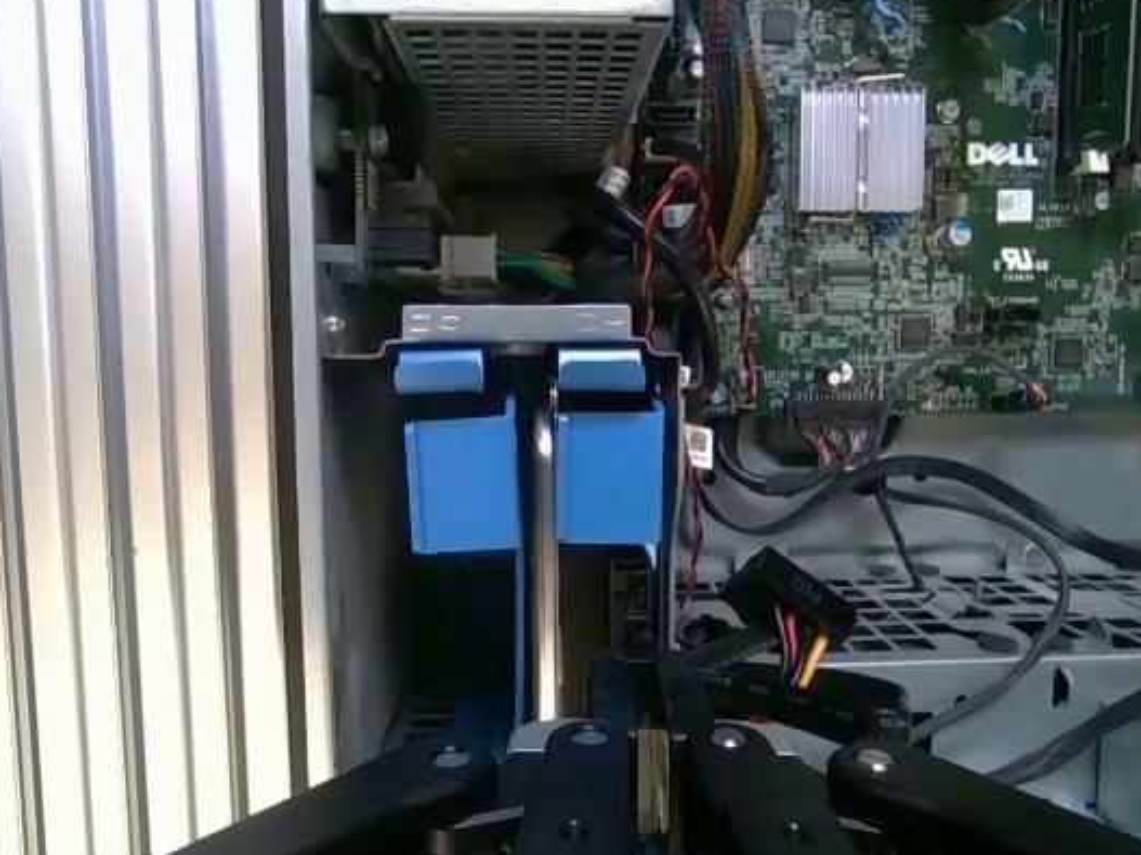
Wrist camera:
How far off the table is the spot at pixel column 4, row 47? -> 0.0cm.
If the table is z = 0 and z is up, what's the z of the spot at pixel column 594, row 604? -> 15.0cm.
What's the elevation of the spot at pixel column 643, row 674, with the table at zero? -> 17.6cm.
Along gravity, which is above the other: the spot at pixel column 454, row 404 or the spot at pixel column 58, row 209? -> The spot at pixel column 454, row 404.
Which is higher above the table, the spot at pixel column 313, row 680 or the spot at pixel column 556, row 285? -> The spot at pixel column 313, row 680.
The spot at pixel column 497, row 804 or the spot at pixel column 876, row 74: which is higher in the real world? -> The spot at pixel column 497, row 804.
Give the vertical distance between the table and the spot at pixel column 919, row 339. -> 1.6cm.
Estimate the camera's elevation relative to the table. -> 32.1cm.
